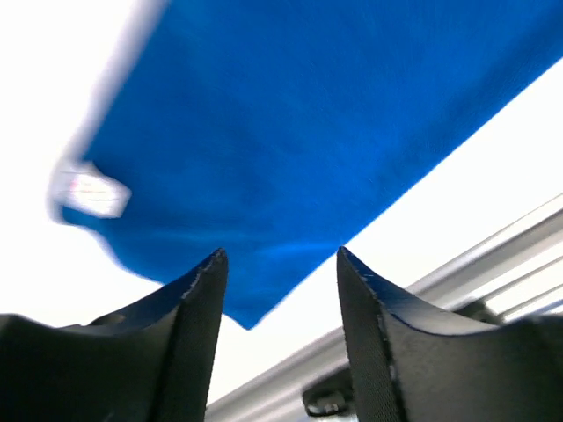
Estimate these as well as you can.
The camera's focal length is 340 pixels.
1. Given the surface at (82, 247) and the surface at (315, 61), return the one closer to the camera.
surface at (315, 61)
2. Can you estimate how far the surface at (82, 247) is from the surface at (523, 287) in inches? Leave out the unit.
12.2
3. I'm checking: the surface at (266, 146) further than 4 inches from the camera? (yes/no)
Yes.
